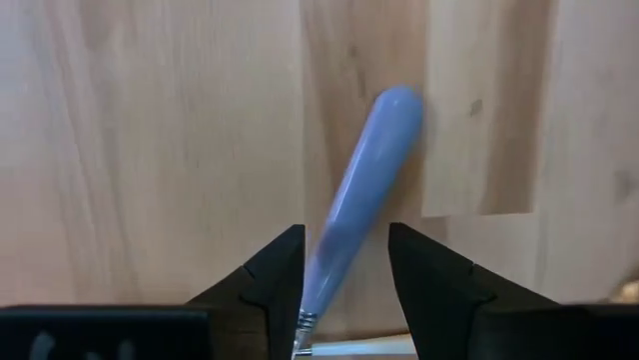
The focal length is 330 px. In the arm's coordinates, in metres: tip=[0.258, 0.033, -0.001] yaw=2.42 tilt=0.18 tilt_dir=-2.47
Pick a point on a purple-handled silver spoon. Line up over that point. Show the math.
Purple-handled silver spoon: pixel (359, 201)
Spot straight below the gripper: (349, 234)
Offset right in the picture: about 0.003 m
Offset up in the picture: about 0.012 m
Picture right, in the arm's axes = (cos(yaw), sin(yaw)) = (cos(2.42), sin(2.42)) = (-0.751, 0.661)
Picture up, in the arm's axes = (-sin(yaw), cos(yaw)) = (-0.661, -0.751)
Move = offset right * picture right + offset up * picture up = 0.003 * (-0.751, 0.661) + 0.012 * (-0.661, -0.751) = (-0.010, -0.007) m
Target = tip + move = (0.258, 0.033) + (-0.010, -0.007) = (0.248, 0.026) m
Distance to move = sqrt((-0.010)^2 + (-0.007)^2) = 0.012 m
Lined up already (within 0.02 m)? 0.012 < 0.02, so yes
